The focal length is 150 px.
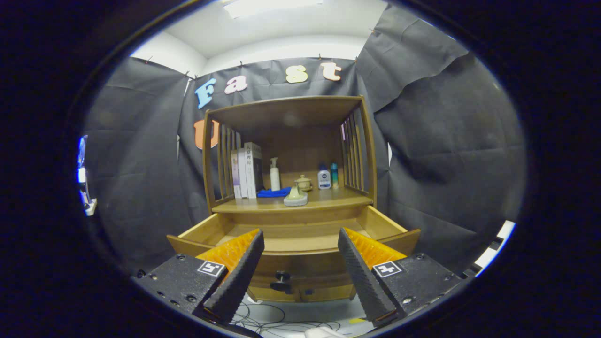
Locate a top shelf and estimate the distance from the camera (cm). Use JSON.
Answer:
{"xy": [286, 110], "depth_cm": 53.6}

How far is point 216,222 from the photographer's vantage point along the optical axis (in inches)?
16.64

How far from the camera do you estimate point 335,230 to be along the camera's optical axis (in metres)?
0.477

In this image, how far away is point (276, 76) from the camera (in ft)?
3.641

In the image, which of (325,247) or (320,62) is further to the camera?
(320,62)

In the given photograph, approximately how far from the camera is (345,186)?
749 mm

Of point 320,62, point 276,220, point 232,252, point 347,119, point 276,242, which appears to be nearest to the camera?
point 232,252

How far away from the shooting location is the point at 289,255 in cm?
18.0

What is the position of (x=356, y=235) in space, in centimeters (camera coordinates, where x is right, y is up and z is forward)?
(4.8, -6.9, 12.4)

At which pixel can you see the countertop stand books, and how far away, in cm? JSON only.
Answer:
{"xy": [247, 170], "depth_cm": 62.7}

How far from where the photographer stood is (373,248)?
0.096 meters

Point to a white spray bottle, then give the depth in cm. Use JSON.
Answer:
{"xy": [274, 174], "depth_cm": 74.5}

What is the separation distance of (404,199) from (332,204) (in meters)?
0.690

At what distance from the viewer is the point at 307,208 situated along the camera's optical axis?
0.449 m

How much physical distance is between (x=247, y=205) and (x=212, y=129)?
3.027 ft

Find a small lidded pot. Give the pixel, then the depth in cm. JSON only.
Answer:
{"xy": [304, 182], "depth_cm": 71.3}

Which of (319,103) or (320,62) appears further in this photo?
(320,62)

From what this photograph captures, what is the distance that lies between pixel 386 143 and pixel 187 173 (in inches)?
64.93

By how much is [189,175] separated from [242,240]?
50.65 inches

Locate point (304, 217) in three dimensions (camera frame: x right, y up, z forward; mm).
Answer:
(-3, -197, 543)

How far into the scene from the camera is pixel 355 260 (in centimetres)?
8.7
